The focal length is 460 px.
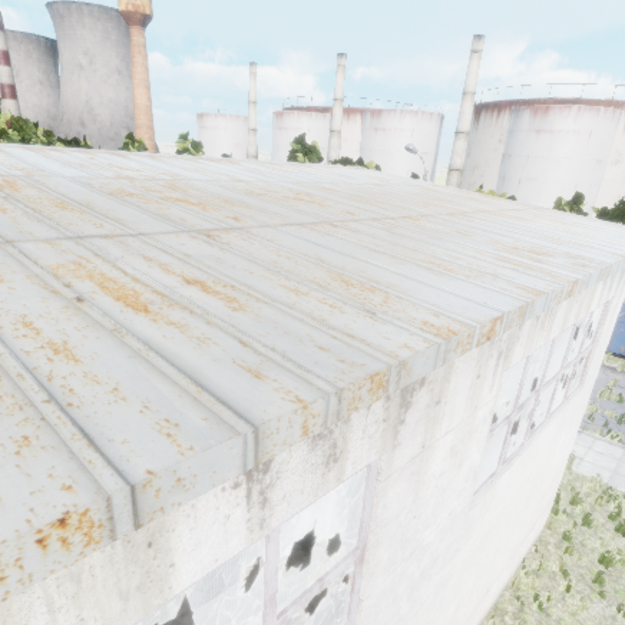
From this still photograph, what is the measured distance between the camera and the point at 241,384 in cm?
200

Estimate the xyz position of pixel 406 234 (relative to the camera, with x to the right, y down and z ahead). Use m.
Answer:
(1.16, -0.94, 5.82)

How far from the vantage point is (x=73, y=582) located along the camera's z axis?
5.73ft

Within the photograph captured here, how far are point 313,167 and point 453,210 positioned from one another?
517 cm

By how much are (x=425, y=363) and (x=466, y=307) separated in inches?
38.9

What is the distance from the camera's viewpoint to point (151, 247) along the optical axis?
3.75 metres

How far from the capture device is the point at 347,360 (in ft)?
7.76

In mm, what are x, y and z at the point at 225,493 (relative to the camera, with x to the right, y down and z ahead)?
(-450, 944, 2285)

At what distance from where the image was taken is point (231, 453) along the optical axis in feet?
5.43

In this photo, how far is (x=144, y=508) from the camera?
1.42 m

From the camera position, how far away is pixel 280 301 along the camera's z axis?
302 cm

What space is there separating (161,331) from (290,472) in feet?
3.64

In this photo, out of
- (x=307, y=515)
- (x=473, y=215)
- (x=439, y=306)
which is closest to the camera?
(x=439, y=306)

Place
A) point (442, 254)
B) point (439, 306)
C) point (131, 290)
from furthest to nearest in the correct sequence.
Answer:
point (442, 254) → point (439, 306) → point (131, 290)

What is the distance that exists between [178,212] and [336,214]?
2.23 metres

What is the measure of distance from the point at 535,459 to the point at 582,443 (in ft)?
35.4

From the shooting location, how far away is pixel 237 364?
2.16 metres

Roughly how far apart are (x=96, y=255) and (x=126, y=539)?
214 cm

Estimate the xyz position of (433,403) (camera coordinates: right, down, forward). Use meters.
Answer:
(1.07, 0.82, 3.98)

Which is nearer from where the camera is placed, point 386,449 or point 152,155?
point 386,449

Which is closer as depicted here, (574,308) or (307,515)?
(574,308)

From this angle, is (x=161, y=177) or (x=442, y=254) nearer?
(x=442, y=254)

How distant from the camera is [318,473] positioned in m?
2.89
